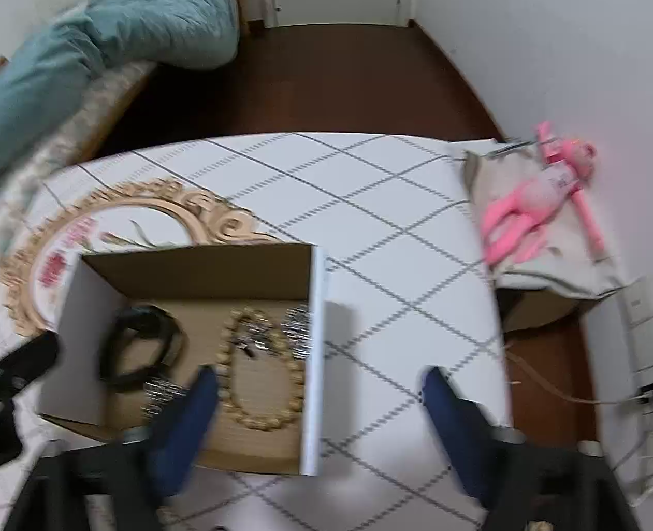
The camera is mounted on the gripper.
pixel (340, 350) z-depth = 21 centimeters.
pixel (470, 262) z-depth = 24 centimeters.
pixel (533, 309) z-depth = 52 centimeters.
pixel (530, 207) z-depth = 57 centimeters.
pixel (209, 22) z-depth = 78 centimeters.
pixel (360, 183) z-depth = 29 centimeters.
